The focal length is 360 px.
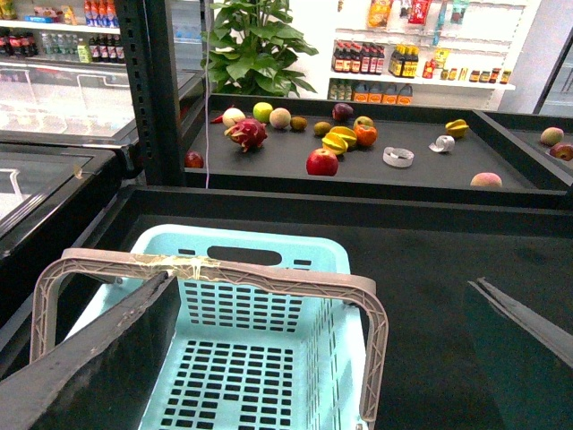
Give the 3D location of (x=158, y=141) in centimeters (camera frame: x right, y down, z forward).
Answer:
(-29.2, -18.0, 81.2)

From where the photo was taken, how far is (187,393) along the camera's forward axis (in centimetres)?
51.5

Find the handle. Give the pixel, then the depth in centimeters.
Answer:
(216, 269), 27.8 centimeters

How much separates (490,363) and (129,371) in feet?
0.283

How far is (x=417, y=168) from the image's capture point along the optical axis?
1.208 m

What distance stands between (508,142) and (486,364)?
149.2 centimetres

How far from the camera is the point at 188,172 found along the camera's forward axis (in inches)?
36.59

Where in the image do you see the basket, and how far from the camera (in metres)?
[243, 375], 0.540 metres

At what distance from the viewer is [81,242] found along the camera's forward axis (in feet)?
2.198

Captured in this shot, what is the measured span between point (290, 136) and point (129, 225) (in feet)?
2.478

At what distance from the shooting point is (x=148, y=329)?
8.3cm

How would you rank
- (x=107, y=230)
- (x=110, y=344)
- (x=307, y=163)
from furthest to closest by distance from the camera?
1. (x=307, y=163)
2. (x=107, y=230)
3. (x=110, y=344)

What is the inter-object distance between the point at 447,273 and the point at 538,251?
0.285m

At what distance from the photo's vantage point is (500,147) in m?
1.366

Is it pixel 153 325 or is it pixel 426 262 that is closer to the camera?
pixel 153 325

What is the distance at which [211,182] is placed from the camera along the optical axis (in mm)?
948

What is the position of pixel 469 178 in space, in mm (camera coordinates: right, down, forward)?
(606, -136, 1173)

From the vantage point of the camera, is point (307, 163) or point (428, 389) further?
point (307, 163)

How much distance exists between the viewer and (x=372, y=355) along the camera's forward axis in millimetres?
288
